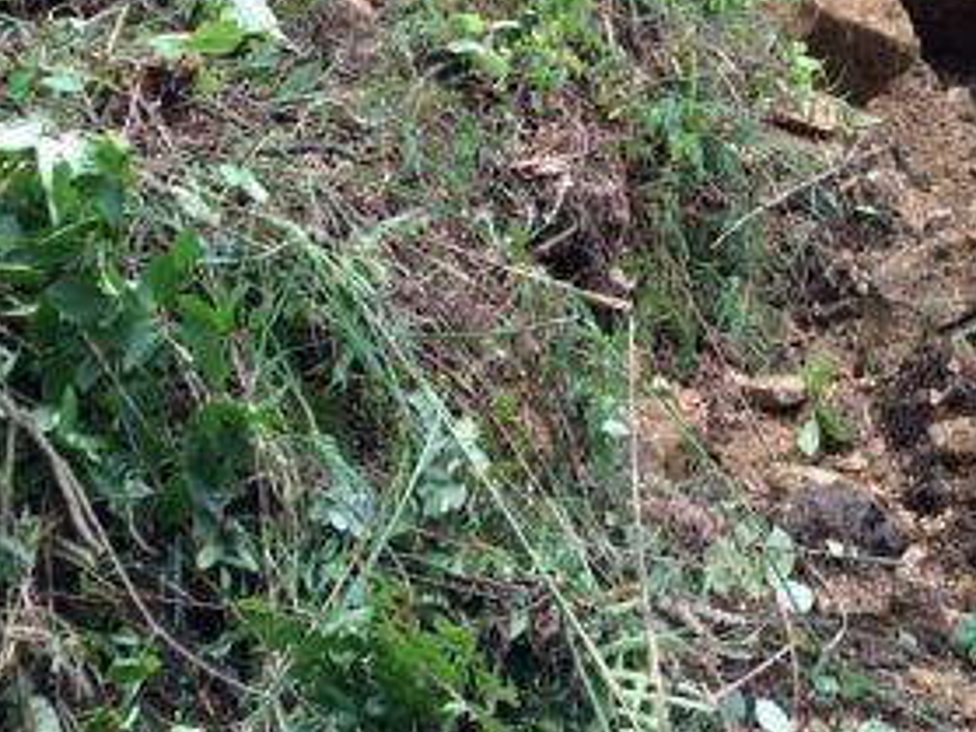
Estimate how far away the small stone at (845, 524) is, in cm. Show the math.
Edges: (780, 515), (909, 537)
True span ≈ 28.6 cm
Span in the image = sqrt((909 - 780)^2 + (537 - 515)^2) = 131 px
Focal length ≈ 2390 px
Distance = focal length * true span / span in the image = 2390 * 28.6 / 131 = 521.8 cm
